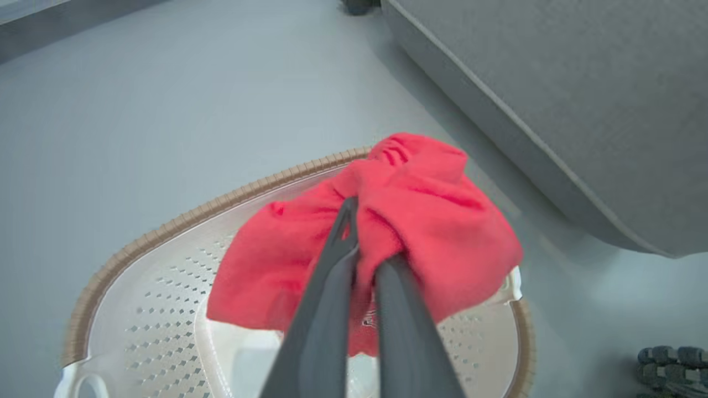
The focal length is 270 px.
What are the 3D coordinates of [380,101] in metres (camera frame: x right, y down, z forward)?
(0.047, -0.156, 0.470)

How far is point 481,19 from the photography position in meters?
0.308

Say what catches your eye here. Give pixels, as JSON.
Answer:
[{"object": "basket", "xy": [166, 226]}, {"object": "cloth", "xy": [442, 221]}]

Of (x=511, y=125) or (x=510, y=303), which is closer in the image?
(x=510, y=303)

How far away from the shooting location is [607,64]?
24.0 centimetres

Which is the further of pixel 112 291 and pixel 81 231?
pixel 81 231

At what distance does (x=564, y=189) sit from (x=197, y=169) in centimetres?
49.1

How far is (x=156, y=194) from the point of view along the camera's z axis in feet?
1.162

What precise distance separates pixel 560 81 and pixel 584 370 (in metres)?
0.381

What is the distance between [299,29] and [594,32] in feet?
1.471

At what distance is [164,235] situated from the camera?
19.1cm

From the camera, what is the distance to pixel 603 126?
26.7 centimetres

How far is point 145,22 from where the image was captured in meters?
0.456

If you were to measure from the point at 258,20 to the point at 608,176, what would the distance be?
58.7 centimetres

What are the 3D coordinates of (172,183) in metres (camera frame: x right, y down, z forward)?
(-0.245, -0.011, 0.363)

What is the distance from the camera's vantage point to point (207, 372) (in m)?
0.261

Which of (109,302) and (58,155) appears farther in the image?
(58,155)

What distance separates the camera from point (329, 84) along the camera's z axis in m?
0.467
